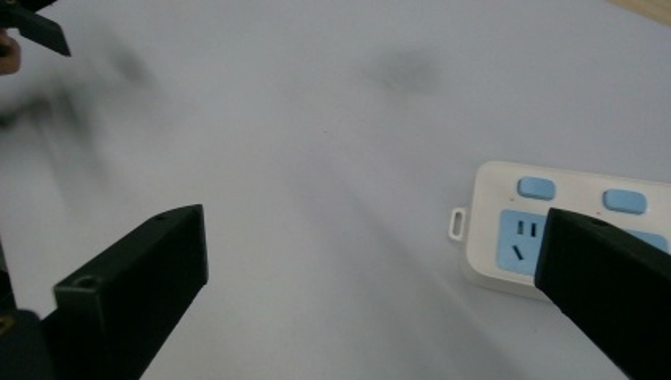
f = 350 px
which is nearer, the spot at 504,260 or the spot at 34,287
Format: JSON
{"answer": "spot at 504,260"}
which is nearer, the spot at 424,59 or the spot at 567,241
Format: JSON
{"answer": "spot at 567,241"}
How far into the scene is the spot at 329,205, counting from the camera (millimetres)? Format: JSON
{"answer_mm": 242}
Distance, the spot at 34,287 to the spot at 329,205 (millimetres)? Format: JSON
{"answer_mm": 235}
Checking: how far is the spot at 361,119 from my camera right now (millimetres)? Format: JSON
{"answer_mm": 269}
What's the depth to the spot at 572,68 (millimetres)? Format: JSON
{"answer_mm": 254}
